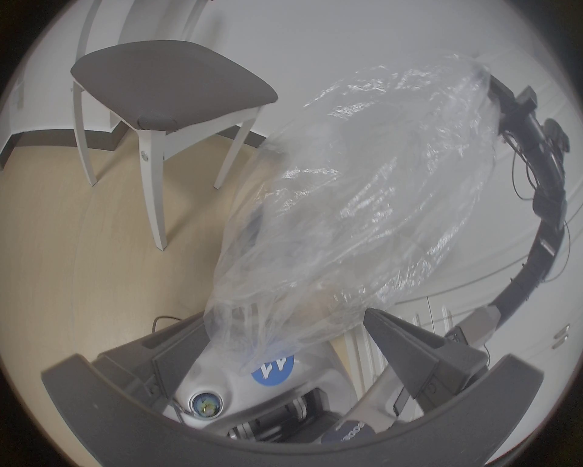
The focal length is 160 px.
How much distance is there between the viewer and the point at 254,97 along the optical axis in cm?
24.5

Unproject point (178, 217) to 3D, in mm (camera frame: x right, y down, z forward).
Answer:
(-391, -57, 473)

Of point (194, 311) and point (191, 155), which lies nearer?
point (194, 311)

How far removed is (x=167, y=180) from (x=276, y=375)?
2.284 ft

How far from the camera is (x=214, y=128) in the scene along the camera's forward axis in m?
0.238

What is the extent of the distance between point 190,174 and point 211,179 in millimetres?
90

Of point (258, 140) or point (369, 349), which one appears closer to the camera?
point (369, 349)

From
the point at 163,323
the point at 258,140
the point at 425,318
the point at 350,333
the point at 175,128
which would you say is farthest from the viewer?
the point at 258,140

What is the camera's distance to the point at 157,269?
376 millimetres

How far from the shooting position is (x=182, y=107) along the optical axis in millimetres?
122

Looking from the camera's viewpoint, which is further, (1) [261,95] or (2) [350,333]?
(2) [350,333]

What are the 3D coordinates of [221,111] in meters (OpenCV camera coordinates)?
(-0.098, -0.172, 0.176)

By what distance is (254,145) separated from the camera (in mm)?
876

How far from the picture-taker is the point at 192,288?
42.2 cm

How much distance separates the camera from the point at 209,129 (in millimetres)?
222

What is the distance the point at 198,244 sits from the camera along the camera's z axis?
0.487m

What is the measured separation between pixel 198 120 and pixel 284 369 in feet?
1.379

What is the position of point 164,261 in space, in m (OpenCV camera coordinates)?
(-0.388, 0.085, 0.397)

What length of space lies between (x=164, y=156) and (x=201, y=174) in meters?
0.494

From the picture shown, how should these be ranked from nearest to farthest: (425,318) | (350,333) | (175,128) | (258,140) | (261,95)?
1. (175,128)
2. (261,95)
3. (425,318)
4. (350,333)
5. (258,140)

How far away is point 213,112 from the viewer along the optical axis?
164mm

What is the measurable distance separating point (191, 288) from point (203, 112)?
0.465 metres

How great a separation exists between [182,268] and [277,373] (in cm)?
40.0
